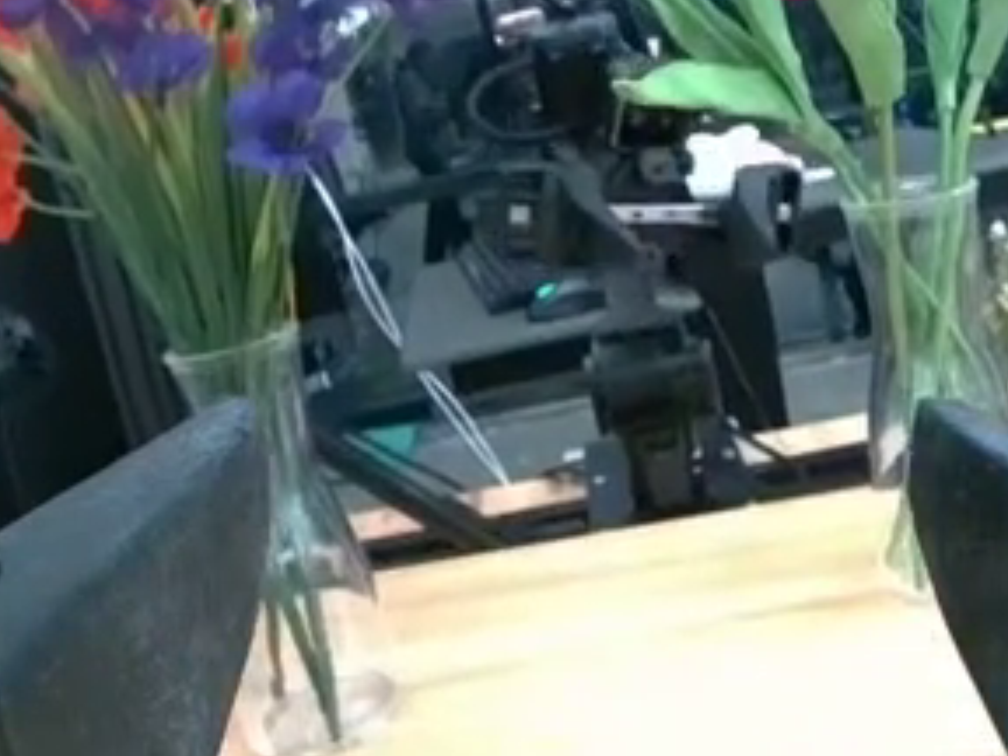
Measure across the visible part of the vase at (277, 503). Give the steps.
Actual span ≈ 14.5 cm
Edge pixels: (247, 345), (325, 754)
Apparent span = √((325 - 247)² + (754 - 345)²) = 416 px
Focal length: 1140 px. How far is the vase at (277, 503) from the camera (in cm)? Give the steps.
Distance = focal length × actual span / apparent span = 1140 × 14.5 / 416 = 39.7 cm
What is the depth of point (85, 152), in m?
0.37
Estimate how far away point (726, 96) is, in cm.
34.4
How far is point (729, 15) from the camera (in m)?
0.39
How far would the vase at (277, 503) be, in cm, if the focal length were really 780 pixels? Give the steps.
Distance = focal length × actual span / apparent span = 780 × 14.5 / 416 = 27.2 cm
